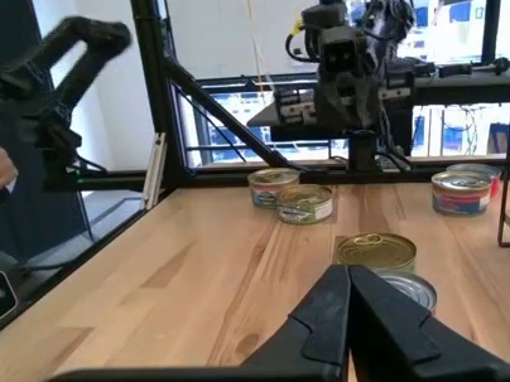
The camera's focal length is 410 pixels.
Q: width of the gold-lidded tin at [303, 199]?
(1) 8.0 centimetres
(2) 1.2 centimetres
(3) 2.2 centimetres
(4) 4.2 centimetres
A: 1
Q: Range to the gold-lidded tin at [303, 199]?
(1) 285.4 centimetres
(2) 60.4 centimetres
(3) 131.3 centimetres
(4) 620.5 centimetres
A: 2
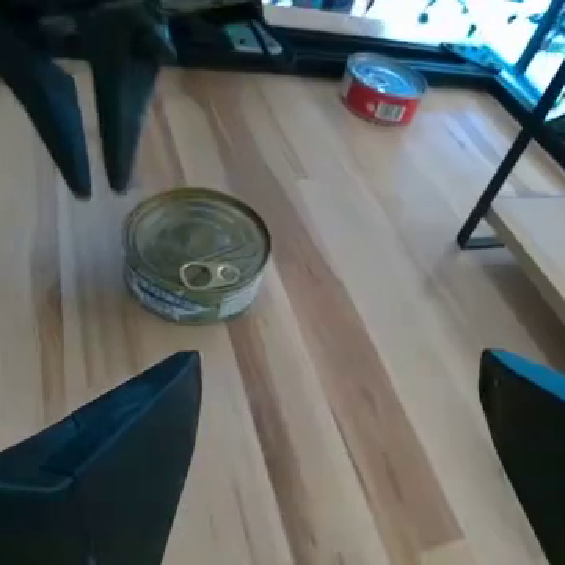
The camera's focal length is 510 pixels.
Q: width of the silver-lidded can at [193, 229]?
(1) 31.8 centimetres
(2) 16.0 centimetres
(3) 4.0 centimetres
(4) 8.0 centimetres
A: 4
Q: Range to the red-sided can at [382, 91]?
(1) 23.1 centimetres
(2) 48.9 centimetres
(3) 103.5 centimetres
A: 2
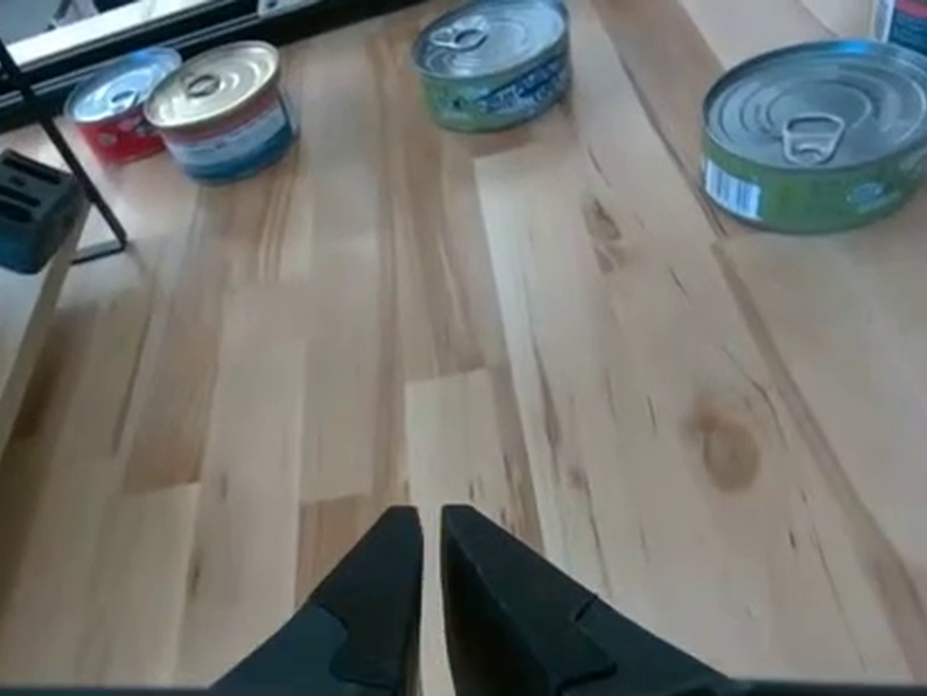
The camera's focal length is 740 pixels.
Q: Range to the green-labelled can at [826, 114]?
(1) 28.4 centimetres
(2) 57.2 centimetres
A: 1
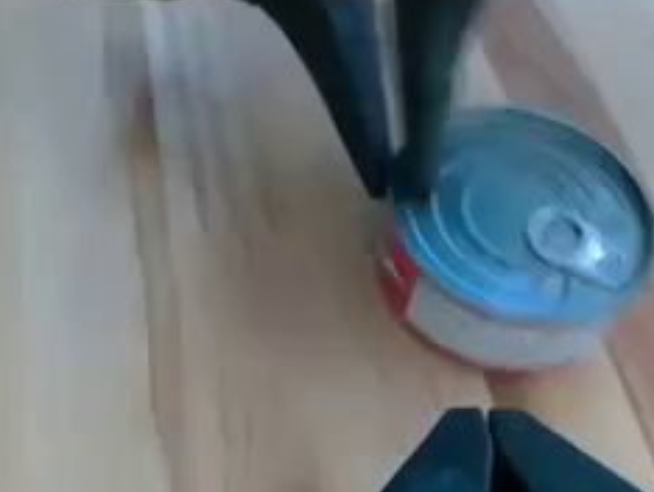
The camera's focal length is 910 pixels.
Q: Range to the tuna can at [515, 258]?
(1) 57.7 centimetres
(2) 27.0 centimetres
A: 2
